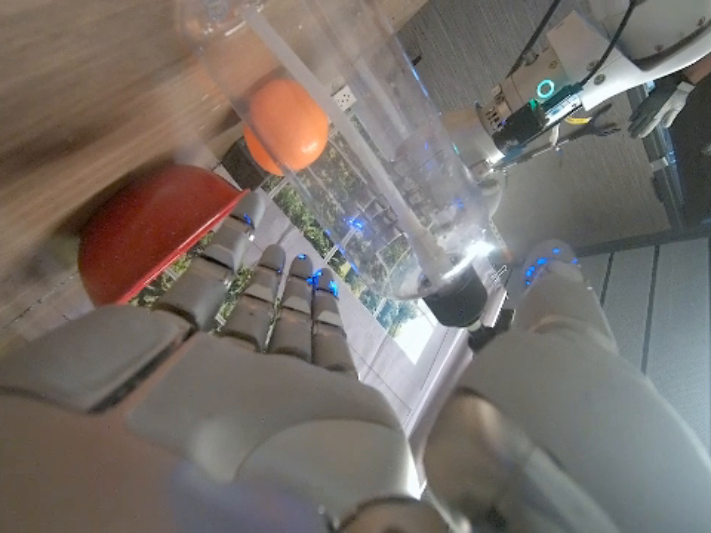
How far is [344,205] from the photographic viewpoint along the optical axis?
13.8 centimetres

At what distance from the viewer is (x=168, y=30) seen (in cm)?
12.7

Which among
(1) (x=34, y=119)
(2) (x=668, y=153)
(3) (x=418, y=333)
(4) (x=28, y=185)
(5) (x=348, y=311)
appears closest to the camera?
(1) (x=34, y=119)

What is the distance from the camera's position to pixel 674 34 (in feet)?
0.87

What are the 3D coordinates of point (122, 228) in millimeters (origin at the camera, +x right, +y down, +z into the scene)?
(-164, -24, 227)

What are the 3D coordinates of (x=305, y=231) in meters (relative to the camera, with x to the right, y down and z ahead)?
(-0.126, -0.080, 0.832)

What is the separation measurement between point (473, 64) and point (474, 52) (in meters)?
0.05

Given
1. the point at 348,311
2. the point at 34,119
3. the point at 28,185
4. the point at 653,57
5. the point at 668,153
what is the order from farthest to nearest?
the point at 668,153
the point at 348,311
the point at 653,57
the point at 28,185
the point at 34,119

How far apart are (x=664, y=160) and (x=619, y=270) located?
54.2 cm

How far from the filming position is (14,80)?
0.09m

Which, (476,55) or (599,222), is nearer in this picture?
(476,55)

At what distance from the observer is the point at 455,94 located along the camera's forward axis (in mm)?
1815

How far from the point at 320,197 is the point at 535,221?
7.605 feet

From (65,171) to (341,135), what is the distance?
0.14 metres

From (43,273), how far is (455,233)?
1.052ft

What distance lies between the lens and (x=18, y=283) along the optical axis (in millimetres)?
236

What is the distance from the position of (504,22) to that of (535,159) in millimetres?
687

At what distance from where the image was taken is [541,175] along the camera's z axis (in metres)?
1.94

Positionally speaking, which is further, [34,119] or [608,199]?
[608,199]

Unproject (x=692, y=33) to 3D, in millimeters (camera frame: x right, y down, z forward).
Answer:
(245, -157, 259)

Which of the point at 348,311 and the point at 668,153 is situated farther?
the point at 668,153

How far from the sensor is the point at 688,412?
1.25 m

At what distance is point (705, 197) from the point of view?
63.57 inches
